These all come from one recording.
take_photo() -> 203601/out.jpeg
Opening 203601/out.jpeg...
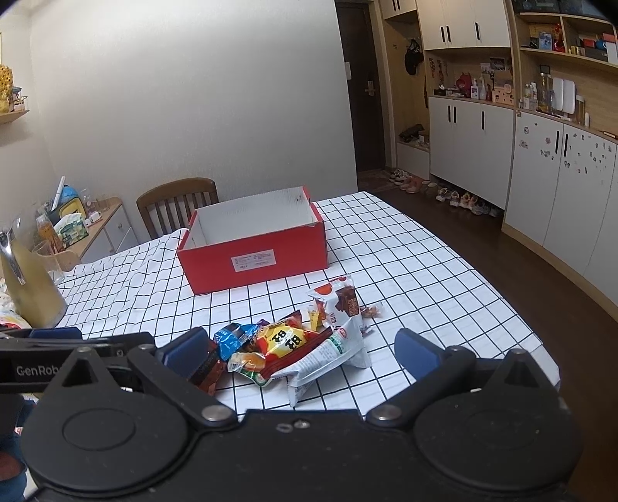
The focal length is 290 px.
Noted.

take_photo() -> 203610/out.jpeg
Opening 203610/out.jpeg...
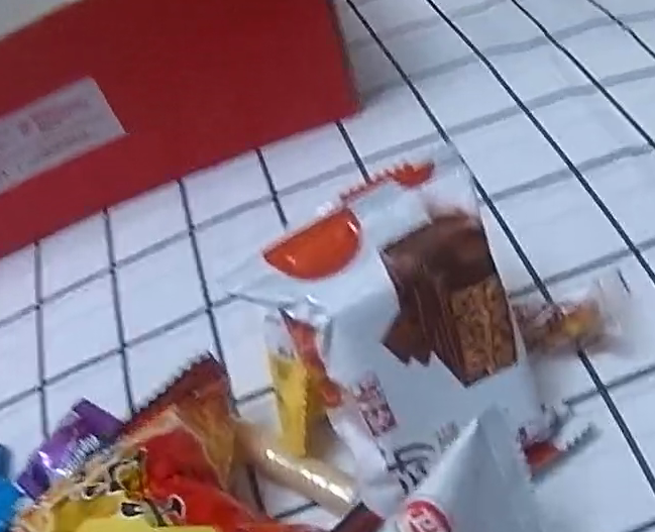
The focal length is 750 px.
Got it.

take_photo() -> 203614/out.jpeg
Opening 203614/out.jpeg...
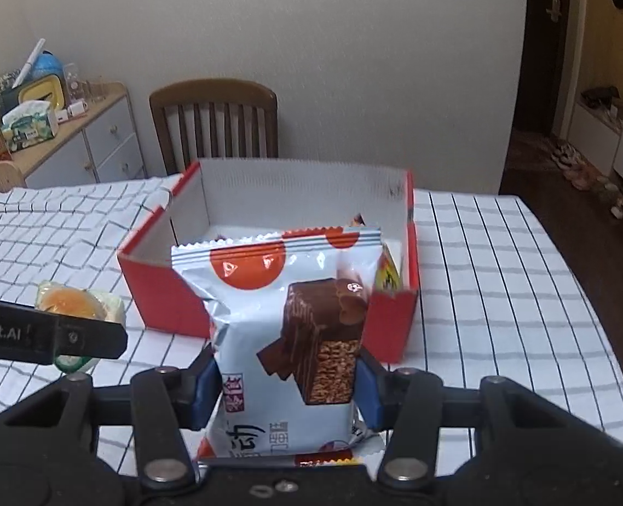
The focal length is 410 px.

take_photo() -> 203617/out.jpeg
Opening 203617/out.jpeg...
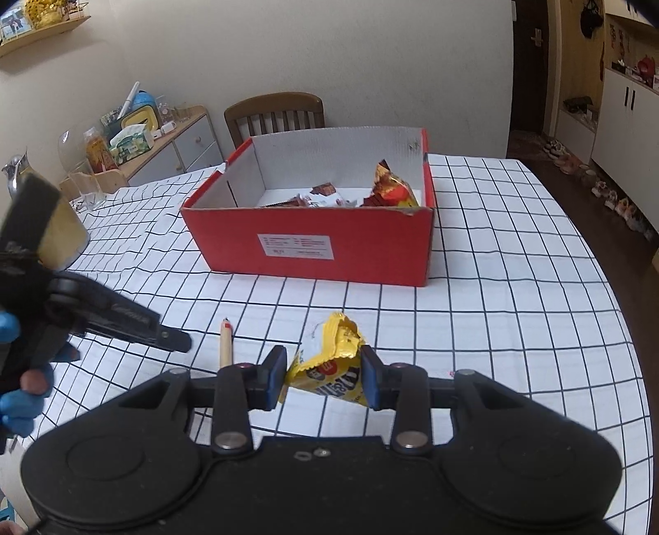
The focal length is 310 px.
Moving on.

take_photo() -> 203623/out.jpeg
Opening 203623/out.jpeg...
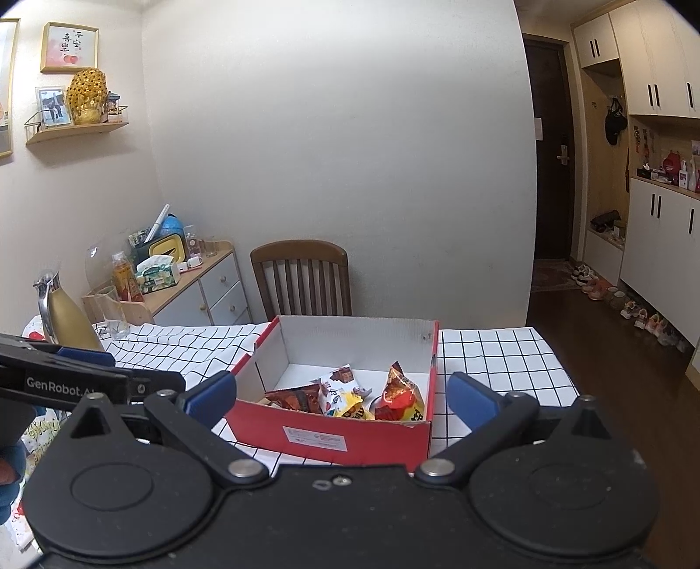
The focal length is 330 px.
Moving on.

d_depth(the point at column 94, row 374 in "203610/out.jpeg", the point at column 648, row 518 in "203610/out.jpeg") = 9 cm.
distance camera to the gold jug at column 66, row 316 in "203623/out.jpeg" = 50 cm.
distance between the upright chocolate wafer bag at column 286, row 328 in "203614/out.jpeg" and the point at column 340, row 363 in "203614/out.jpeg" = 2 cm.
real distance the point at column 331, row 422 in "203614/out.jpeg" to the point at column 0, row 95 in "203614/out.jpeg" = 124 cm.
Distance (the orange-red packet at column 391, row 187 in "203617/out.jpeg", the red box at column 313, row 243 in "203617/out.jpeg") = 11 cm.
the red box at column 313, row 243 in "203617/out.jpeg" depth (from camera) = 31 cm.
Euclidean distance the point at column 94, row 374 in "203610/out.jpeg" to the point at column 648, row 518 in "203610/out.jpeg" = 20 cm.
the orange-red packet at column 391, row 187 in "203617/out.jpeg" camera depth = 32 cm.
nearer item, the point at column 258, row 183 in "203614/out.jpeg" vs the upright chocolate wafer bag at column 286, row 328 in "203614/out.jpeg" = The upright chocolate wafer bag at column 286, row 328 in "203614/out.jpeg".
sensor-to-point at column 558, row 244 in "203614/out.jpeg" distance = 172 cm.
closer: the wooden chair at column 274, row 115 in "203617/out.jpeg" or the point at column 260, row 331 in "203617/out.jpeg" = The point at column 260, row 331 in "203617/out.jpeg".
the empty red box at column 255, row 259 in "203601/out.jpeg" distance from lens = 52 cm.
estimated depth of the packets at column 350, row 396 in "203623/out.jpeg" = 38 cm.
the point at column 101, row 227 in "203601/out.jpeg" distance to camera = 97 cm.
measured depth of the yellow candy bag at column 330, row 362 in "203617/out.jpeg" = 12 cm.
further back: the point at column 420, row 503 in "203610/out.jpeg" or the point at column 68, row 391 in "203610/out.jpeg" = The point at column 68, row 391 in "203610/out.jpeg".
